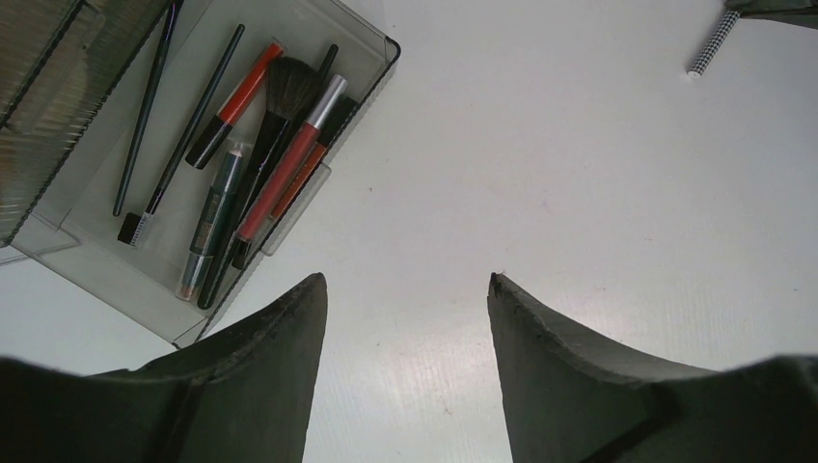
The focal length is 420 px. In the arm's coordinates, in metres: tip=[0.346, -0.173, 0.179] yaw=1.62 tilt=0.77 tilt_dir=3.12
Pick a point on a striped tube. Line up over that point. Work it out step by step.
Striped tube: pixel (717, 42)
Going straight down, the gripper lands at: (394, 232)
Error right in the picture: about 0.242 m
Error up in the picture: about 0.140 m
Picture right, in the arm's axes = (cos(yaw), sin(yaw)) = (cos(1.62), sin(1.62)) = (-0.049, 0.999)
Picture up, in the arm's axes = (-sin(yaw), cos(yaw)) = (-0.999, -0.049)
Move = error right * picture right + error up * picture up = 0.242 * (-0.049, 0.999) + 0.140 * (-0.999, -0.049) = (-0.152, 0.235) m
New position = tip + move = (0.346, -0.173) + (-0.152, 0.235) = (0.194, 0.062) m
Length of the move = sqrt((-0.152)^2 + 0.235^2) = 0.280 m
Lined up to begin with (within 0.02 m)? 0.280 >= 0.02, so no
